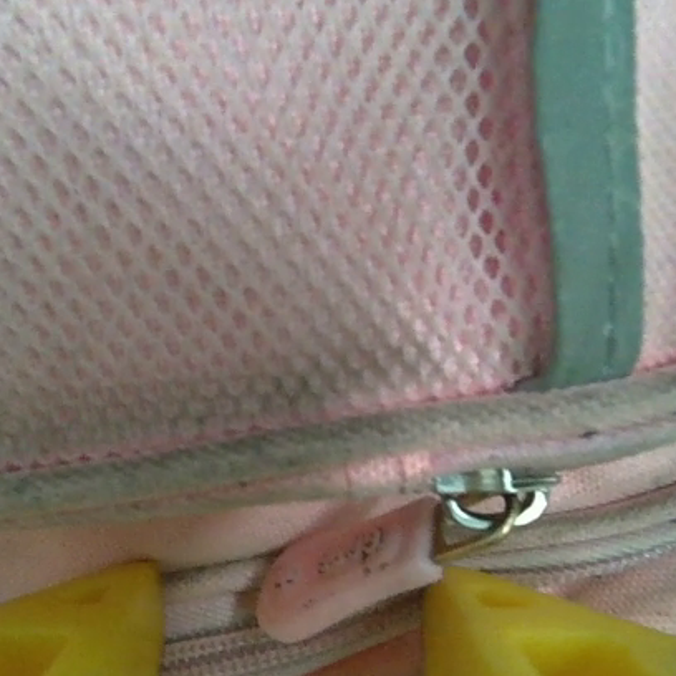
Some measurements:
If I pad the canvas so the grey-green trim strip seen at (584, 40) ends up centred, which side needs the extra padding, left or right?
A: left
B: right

B

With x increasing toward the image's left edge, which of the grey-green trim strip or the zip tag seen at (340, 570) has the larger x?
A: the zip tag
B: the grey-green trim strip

A

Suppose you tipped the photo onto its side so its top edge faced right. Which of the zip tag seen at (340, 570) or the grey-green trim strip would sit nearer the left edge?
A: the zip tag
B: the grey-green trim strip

A

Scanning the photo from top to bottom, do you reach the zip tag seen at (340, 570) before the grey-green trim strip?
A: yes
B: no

B

